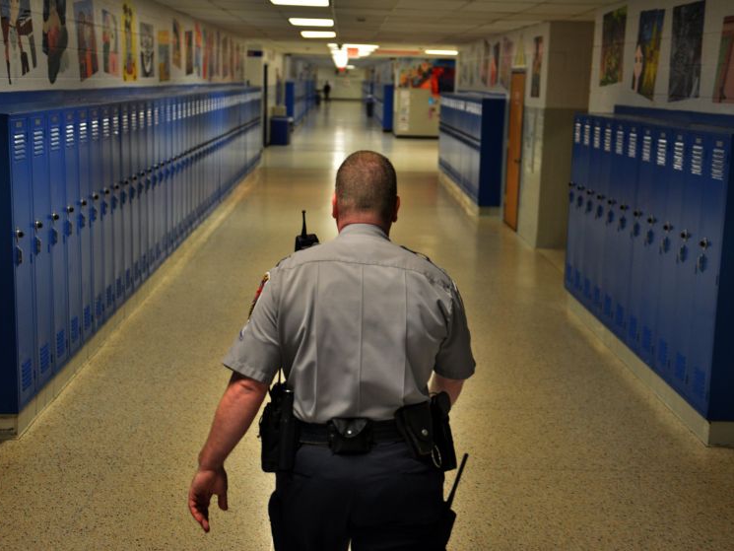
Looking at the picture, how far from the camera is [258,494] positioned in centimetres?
411

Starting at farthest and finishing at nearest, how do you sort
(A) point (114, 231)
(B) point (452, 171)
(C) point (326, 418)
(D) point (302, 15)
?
(B) point (452, 171) → (D) point (302, 15) → (A) point (114, 231) → (C) point (326, 418)

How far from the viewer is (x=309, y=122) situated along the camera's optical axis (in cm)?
3653

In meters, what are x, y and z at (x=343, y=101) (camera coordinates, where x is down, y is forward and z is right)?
(-12.31, 66.63, -1.67)

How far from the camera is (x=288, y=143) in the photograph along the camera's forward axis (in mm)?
24750

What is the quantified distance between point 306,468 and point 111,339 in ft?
15.2

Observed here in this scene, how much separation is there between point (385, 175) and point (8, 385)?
300 cm

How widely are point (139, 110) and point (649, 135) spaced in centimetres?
382

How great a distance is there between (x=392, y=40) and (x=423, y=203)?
3.51 m

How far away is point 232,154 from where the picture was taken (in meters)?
14.3

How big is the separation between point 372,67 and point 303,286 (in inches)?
1909

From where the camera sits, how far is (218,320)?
7.04 meters

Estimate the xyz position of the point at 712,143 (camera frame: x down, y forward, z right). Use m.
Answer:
(-0.67, 4.81, 1.76)

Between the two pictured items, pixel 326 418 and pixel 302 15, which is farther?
pixel 302 15

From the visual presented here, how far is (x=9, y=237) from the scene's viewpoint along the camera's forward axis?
4449mm

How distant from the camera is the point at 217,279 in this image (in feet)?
27.8

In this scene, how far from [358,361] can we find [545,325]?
5.22 m

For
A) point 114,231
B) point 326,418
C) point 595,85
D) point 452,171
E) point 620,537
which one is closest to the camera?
point 326,418

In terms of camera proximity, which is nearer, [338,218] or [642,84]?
[338,218]

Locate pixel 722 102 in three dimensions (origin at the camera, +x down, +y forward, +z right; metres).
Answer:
(-1.03, 5.59, 2.11)

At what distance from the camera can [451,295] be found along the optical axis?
2.25 metres

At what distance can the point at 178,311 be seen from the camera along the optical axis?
24.0 feet
